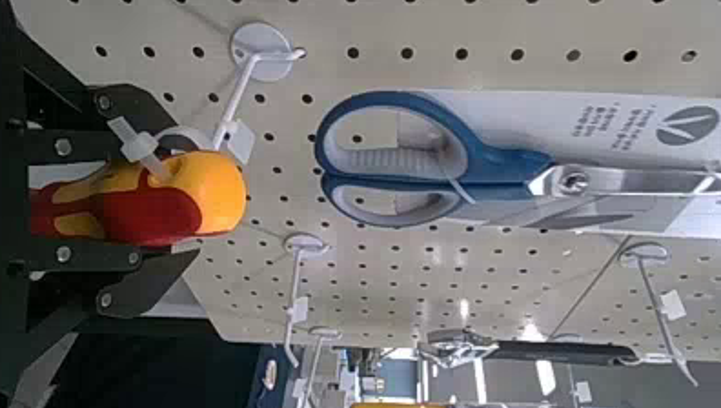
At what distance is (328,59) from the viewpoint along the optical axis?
218 mm

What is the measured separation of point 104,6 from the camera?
0.675 ft

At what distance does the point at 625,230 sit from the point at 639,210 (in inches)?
0.60

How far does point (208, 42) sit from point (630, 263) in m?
0.36

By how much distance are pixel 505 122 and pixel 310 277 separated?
27.9cm

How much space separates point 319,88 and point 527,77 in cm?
11.6

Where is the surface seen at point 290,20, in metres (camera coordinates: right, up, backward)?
(-0.036, 0.095, -0.204)

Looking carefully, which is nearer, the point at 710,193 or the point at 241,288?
the point at 710,193

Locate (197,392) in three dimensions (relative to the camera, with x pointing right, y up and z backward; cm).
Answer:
(-60.1, -69.7, -144.3)

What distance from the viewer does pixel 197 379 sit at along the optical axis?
147.6cm

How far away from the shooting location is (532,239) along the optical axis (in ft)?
1.05

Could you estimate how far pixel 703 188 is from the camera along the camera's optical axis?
0.15 metres

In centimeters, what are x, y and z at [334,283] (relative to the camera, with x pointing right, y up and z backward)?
(-2.6, -7.8, -38.7)

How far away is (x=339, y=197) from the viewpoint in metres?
0.17

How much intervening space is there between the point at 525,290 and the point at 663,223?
22.3 centimetres

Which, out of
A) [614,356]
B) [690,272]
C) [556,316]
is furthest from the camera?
[556,316]

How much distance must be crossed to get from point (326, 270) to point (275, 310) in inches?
4.18

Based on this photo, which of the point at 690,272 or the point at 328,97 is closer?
the point at 328,97

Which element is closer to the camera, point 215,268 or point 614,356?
point 614,356

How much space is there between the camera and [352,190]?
0.29 meters

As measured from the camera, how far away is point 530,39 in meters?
0.20

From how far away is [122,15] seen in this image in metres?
0.21

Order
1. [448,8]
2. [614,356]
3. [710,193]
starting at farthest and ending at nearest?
[614,356]
[448,8]
[710,193]
